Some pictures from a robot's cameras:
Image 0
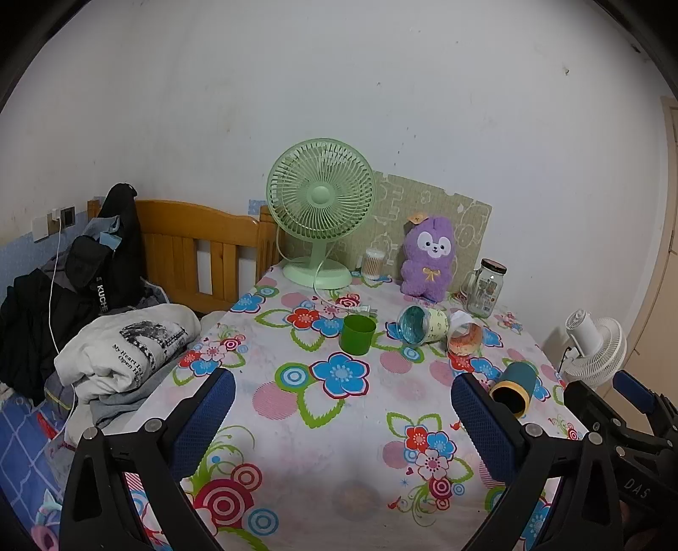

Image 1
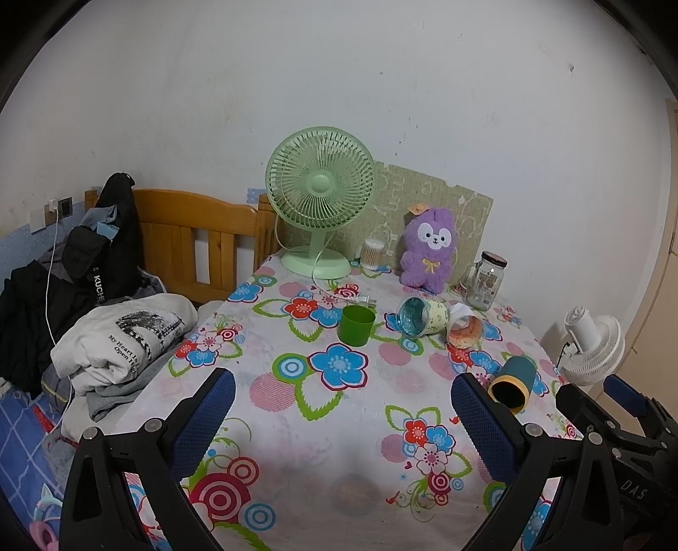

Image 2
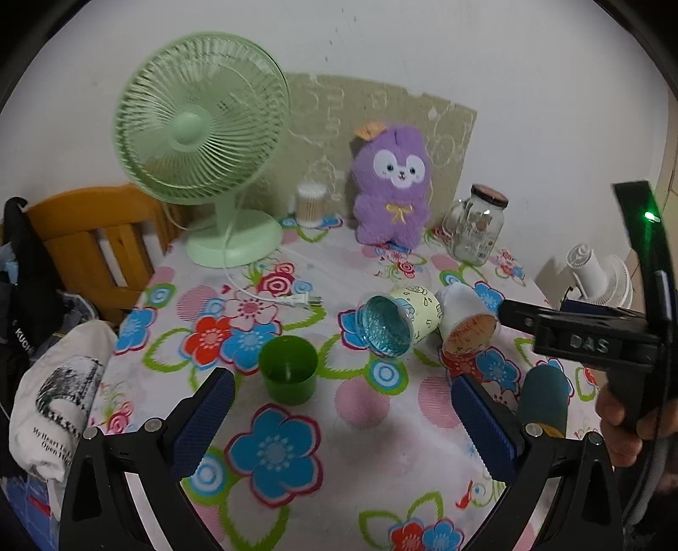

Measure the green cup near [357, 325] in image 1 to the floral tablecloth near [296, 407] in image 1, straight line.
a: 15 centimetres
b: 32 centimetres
a
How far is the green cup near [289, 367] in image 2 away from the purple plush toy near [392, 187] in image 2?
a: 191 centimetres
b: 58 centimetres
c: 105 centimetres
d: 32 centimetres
d
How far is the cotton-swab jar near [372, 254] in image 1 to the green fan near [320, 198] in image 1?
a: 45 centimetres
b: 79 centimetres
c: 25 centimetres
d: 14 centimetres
c
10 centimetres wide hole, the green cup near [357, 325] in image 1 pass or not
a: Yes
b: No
a
